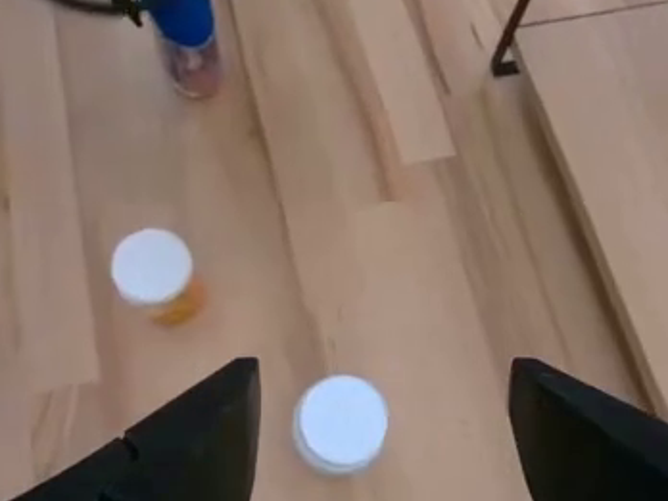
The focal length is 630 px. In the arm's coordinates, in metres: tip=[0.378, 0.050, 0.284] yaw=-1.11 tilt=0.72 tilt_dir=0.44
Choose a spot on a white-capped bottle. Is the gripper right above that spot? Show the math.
White-capped bottle: at (342, 423)
Going straight down, the gripper lands at: (345, 464)
Error right in the picture ~ -0.001 m
Error up in the picture ~ 0.018 m
Picture right, in the arm's axes = (cos(yaw), sin(yaw)) = (cos(-1.11), sin(-1.11)) = (0.445, -0.896)
Picture up, in the arm's axes = (-sin(yaw), cos(yaw)) = (0.896, 0.445)
Move = error right * picture right + error up * picture up = -0.001 * (0.445, -0.896) + 0.018 * (0.896, 0.445) = (0.016, 0.009) m
Target = tip + move = (0.378, 0.050) + (0.016, 0.009) = (0.394, 0.059) m
Distance to move = sqrt(0.016**2 + 0.009**2) = 0.018 m
Lined up (within 0.02 m)? 0.018 < 0.02, so yes
